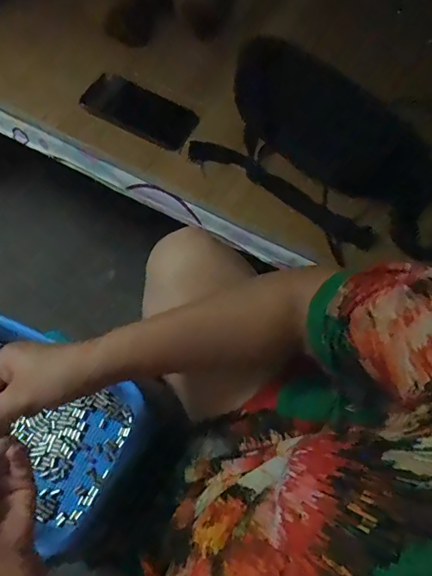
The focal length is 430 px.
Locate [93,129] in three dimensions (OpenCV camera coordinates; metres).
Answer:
(-0.258, -0.334, 0.898)

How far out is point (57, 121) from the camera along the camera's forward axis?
35.64 inches

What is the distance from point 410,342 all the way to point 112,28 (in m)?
0.753

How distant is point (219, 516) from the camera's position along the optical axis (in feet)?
1.333

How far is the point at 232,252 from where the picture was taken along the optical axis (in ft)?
1.553

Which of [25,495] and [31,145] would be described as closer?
[25,495]

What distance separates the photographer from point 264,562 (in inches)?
12.05

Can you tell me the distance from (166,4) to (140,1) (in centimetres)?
5.0

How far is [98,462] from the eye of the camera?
1.793 feet

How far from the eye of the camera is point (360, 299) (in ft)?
1.101

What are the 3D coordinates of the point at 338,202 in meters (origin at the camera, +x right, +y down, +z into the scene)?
(0.174, -0.122, 0.607)

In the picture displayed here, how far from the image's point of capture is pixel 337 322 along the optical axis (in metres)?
0.348

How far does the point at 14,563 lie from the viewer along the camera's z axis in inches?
12.86

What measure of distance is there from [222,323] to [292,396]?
0.107 metres

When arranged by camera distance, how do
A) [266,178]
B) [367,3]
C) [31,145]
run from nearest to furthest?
[367,3] → [266,178] → [31,145]

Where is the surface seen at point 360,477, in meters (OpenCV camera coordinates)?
(0.087, 0.114, 0.255)

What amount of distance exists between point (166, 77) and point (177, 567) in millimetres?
760

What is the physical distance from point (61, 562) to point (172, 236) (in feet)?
1.170

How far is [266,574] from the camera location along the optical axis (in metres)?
0.297

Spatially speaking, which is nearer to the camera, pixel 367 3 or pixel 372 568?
pixel 372 568

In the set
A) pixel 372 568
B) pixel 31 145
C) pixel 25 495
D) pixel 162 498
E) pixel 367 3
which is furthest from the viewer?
pixel 31 145

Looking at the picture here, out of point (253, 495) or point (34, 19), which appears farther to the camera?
point (34, 19)

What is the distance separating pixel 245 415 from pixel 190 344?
0.098m
